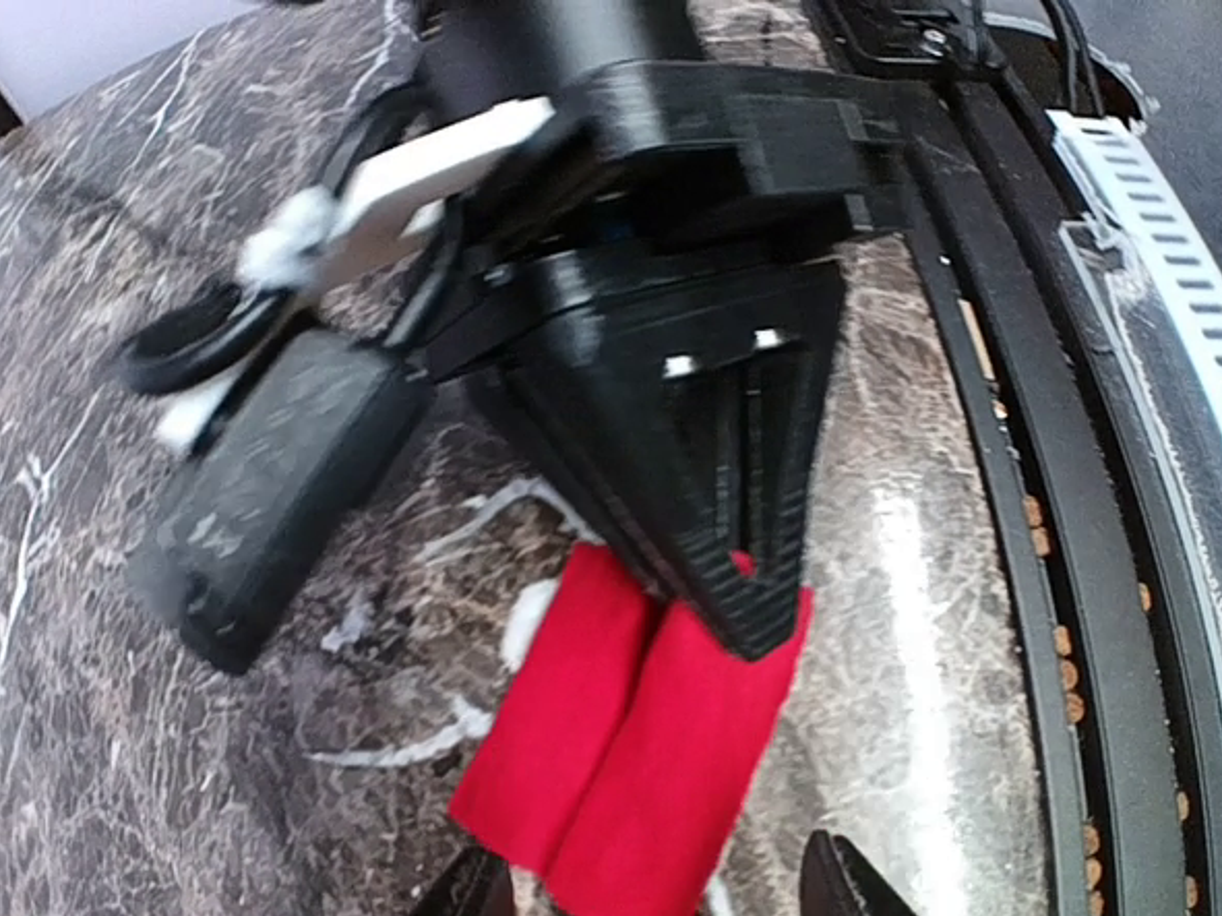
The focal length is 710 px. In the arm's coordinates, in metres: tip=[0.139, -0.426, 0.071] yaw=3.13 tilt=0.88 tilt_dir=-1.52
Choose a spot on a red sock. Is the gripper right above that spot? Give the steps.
Red sock: at (631, 869)
Where the gripper would land: (670, 859)
Error right in the image: about -0.007 m
Error up in the image: about -0.001 m
Image right, in the arm's axes = (cos(yaw), sin(yaw)) = (cos(3.13), sin(3.13)) = (-1.000, 0.012)
Image up, in the arm's axes = (-sin(yaw), cos(yaw)) = (-0.012, -1.000)
Move = error right * image right + error up * image up = -0.007 * (-1.000, 0.012) + (-0.001) * (-0.012, -1.000) = (0.007, 0.001) m
New position = tip + move = (0.139, -0.426) + (0.007, 0.001) = (0.146, -0.425) m
Length of the move = sqrt(0.007^2 + 0.001^2) = 0.007 m
Lined up (within 0.02 m)? 0.007 < 0.02, so yes
